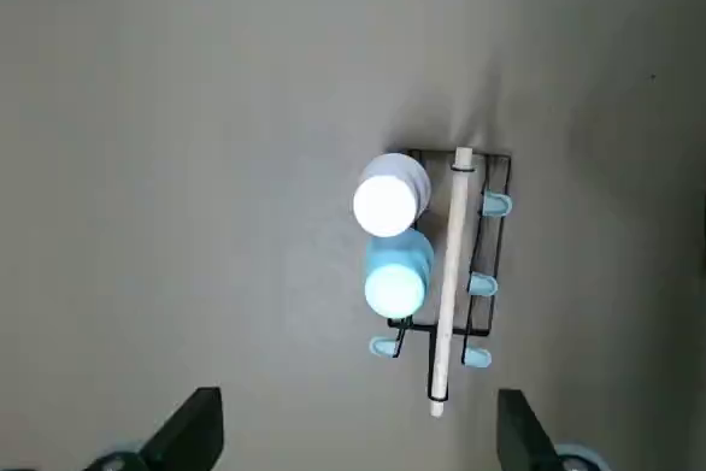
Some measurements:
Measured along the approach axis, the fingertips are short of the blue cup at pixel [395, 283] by 27 cm.
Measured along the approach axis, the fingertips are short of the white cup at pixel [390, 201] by 27 cm.
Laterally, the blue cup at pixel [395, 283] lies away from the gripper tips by 1 cm right.
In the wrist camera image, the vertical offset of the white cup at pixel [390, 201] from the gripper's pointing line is 5 cm up.
